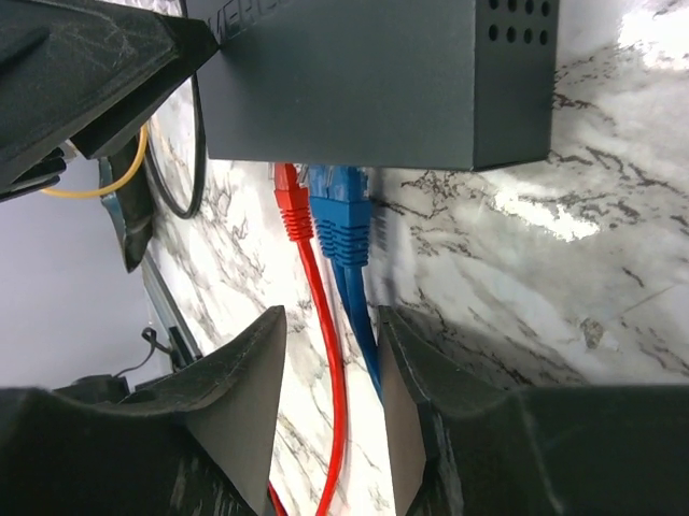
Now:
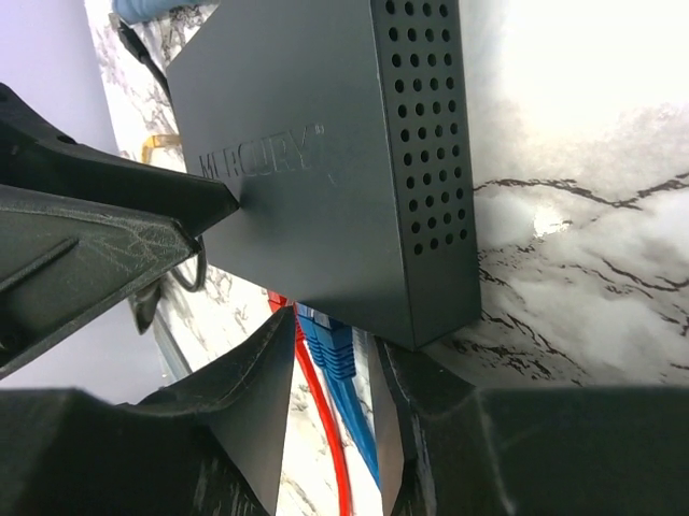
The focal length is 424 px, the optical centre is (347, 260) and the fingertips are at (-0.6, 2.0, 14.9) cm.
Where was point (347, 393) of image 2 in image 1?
[353, 285]
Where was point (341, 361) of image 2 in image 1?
[354, 243]
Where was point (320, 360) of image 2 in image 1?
[329, 248]
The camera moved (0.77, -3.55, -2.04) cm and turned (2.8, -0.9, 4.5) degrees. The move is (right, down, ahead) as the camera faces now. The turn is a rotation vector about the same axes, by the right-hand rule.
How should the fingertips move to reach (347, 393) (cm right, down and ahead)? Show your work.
Same point in image 1: (353, 285)
Lens distortion: small
Without the rotation = (353, 285) rotated by (-2.8, 0.9, -4.5) degrees = (362, 305)
Parallax in y = 305 - 393 = -88 px
Pixels from centre = 305 - 260 = 45 px
Depth = (focal length × move down - pixels from centre × move ahead) / parallax = (424 × (-3.55) - 45 × (-2.04)) / (-88) = (-1505.2 - (-91.8)) / (-88) = -1413.4 / (-88) = 16.1 cm
Right of the camera = (x - centre x) × depth / focal length = (347 - 347) × 16.1 / 424 = 0.0 cm
Down from the camera = (y - centre y) × depth / focal length = (393 - 260) × 16.1 / 424 = 5.1 cm
Offset = (right, down, depth) - fingertips = (0.0, 5.1, 16.1) - (-0.6, 2.0, 14.9) = (0.6, 3.1, 1.2) cm
Between the fingers? no
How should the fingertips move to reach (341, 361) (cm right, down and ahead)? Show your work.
Same point in image 1: (354, 243)
Lens distortion: small
Without the rotation = (354, 243) rotated by (-2.8, 0.9, -4.5) degrees = (360, 263)
Parallax in y = 263 - 361 = -98 px
Pixels from centre = 263 - 260 = 3 px
Depth = (focal length × move down - pixels from centre × move ahead) / parallax = (424 × (-3.55) - 3 × (-2.04)) / (-98) = (-1505.2 - (-6.12)) / (-98) = -1499.08 / (-98) = 15.3 cm
Right of the camera = (x - centre x) × depth / focal length = (341 - 347) × 15.3 / 424 = -0.2 cm
Down from the camera = (y - centre y) × depth / focal length = (361 - 260) × 15.3 / 424 = 3.6 cm
Offset = (right, down, depth) - fingertips = (-0.2, 3.6, 15.3) - (-0.6, 2.0, 14.9) = (0.4, 1.6, 0.4) cm
Between the fingers? maybe
